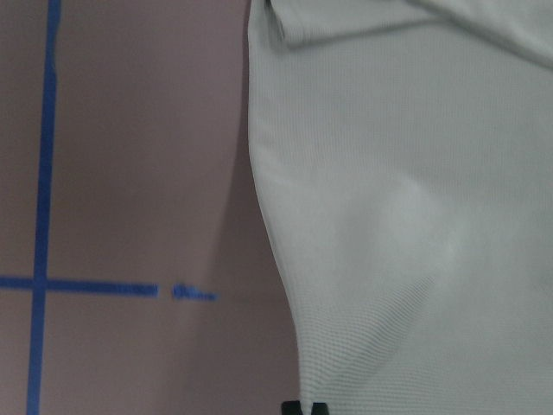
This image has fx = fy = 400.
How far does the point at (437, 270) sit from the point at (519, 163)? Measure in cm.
11.4
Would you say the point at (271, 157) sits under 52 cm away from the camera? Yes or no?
yes
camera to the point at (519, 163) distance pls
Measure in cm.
33.7
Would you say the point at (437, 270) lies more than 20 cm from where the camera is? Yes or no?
yes
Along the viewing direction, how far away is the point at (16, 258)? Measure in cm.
30.7
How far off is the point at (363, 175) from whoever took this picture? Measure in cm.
32.9
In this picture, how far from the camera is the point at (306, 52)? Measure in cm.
32.3
